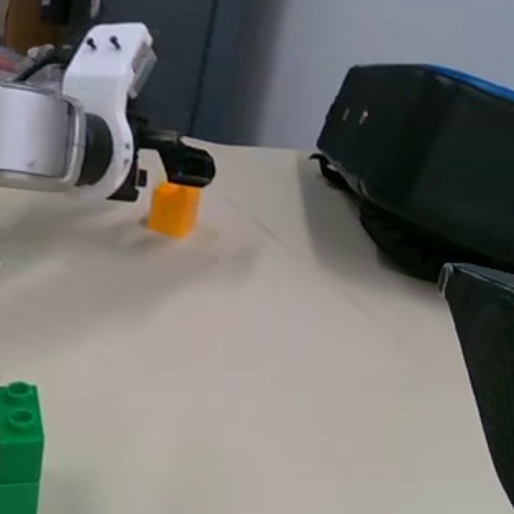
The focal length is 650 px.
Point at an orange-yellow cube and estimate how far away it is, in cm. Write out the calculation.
Location: (176, 204)
Edge pixels: (151, 206), (198, 214)
Span in pixels = sqrt((198 - 151)^2 + (214 - 206)^2) = 48 px
Physical span ≈ 4.2 cm
Distance = focal length * physical span / span in pixels = 650 * 4.2 / 48 = 56.9 cm
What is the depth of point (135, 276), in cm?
45.5
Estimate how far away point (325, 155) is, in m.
0.723
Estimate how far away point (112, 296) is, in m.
0.422
